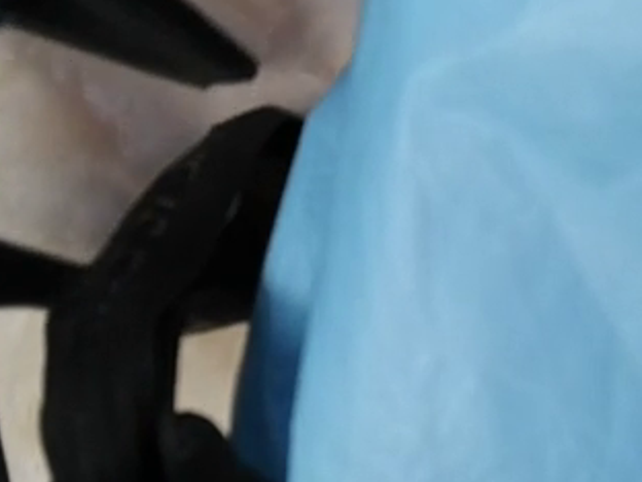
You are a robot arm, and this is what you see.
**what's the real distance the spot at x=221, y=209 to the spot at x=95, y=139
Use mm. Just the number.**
95

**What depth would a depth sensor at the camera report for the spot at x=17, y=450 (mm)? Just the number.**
241

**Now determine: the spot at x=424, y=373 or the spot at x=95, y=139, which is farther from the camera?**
spot at x=95, y=139

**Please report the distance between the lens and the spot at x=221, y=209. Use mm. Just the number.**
177

